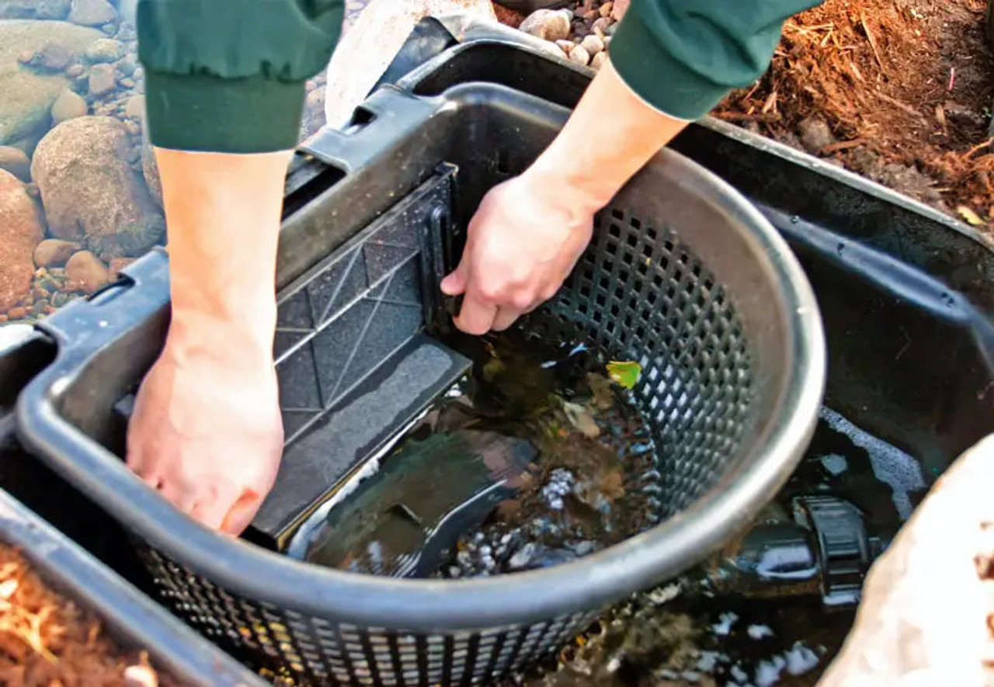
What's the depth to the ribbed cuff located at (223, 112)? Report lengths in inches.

34.0 in.

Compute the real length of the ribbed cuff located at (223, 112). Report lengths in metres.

0.095 m.

